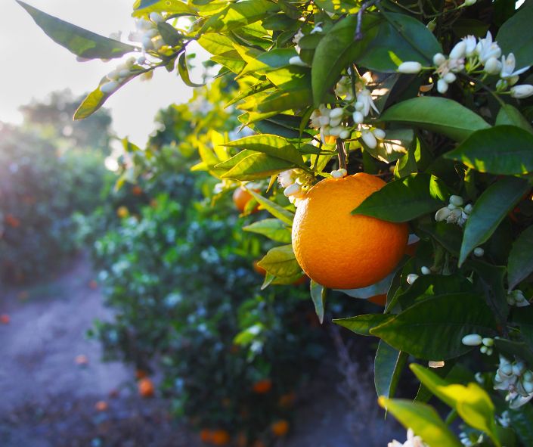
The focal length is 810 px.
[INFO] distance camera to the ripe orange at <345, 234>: 54.3 cm
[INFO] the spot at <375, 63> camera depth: 50.6 cm
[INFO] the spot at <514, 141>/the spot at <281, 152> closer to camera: the spot at <514, 141>
